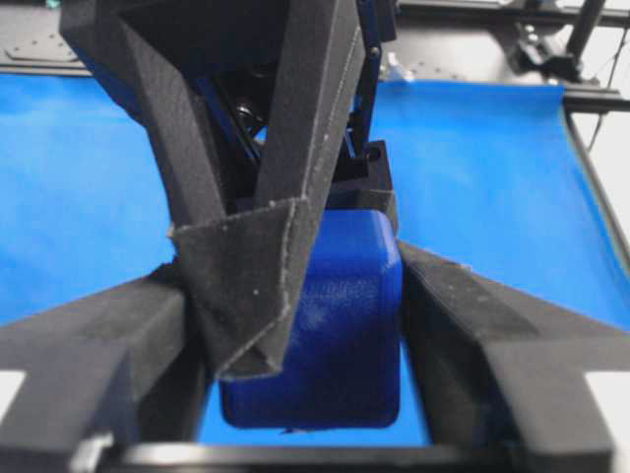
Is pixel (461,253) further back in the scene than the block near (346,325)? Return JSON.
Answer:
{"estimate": true}
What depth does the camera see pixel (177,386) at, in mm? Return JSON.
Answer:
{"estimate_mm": 123}
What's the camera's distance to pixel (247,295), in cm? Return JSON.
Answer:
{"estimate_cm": 11.4}
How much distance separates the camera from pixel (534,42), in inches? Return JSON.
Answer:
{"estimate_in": 27.3}
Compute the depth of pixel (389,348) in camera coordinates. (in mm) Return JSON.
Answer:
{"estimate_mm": 143}
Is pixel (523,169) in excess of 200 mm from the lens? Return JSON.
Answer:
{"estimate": true}
